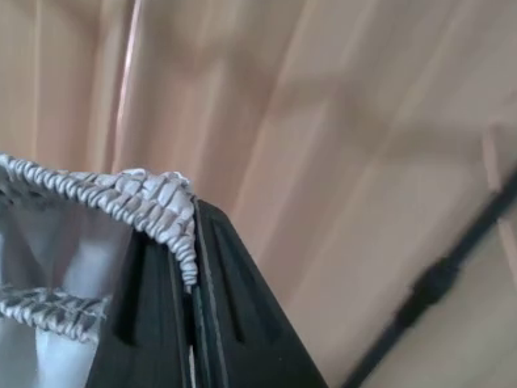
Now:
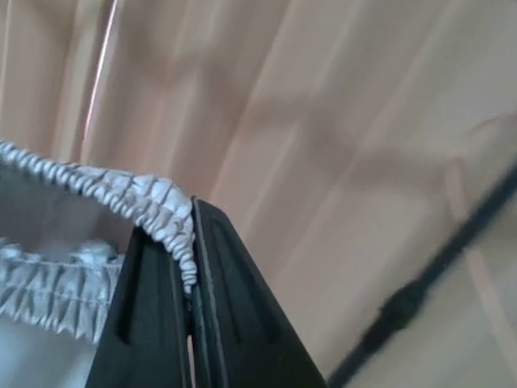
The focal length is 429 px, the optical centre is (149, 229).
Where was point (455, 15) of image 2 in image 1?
out of view
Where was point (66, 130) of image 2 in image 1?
[99, 125]
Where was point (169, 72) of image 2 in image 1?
[195, 61]
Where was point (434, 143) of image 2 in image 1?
[472, 111]
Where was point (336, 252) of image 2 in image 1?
[374, 228]
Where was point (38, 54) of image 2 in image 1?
[69, 54]
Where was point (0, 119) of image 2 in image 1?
[38, 120]
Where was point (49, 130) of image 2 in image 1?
[83, 126]
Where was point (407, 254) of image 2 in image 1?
[449, 227]
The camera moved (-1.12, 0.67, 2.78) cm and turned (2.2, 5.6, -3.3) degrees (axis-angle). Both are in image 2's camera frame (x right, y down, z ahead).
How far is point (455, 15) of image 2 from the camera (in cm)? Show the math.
Match in image 1: out of view, so can't triangulate
Depth by eye ≈ 52.8 cm
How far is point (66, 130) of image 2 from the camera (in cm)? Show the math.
Match in image 1: (99, 125)
Lens distortion: small
Without the rotation = (99, 125) rotated by (-2.2, -5.6, 3.3) degrees = (62, 137)
Parallax in y = 137 - 130 = 7 px, too small to triangulate
Depth by eye ≈ 83.8 cm
